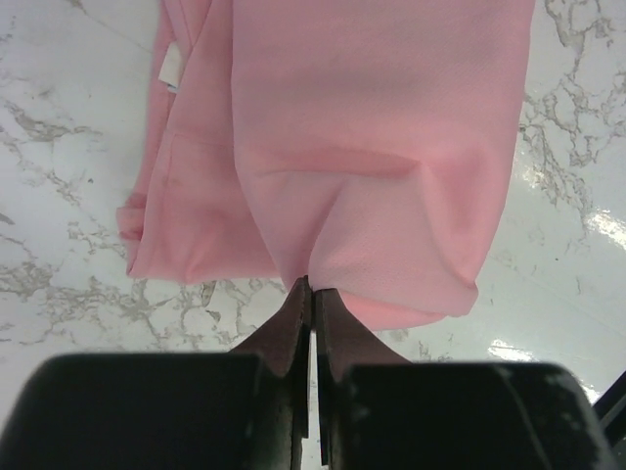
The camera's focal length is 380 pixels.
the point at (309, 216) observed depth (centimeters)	16.3
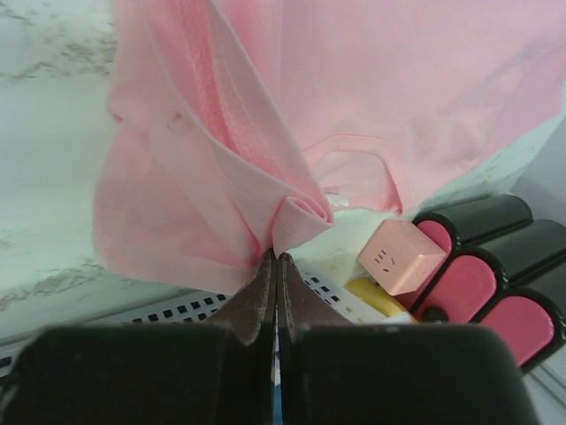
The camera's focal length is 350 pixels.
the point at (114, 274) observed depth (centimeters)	23.0
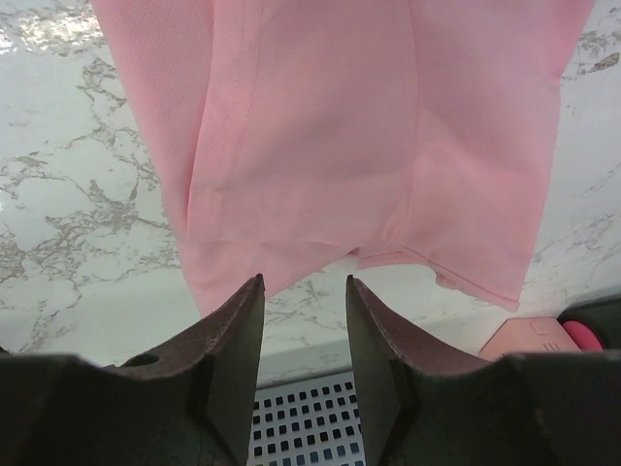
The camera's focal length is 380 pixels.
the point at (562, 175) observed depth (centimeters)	24.5
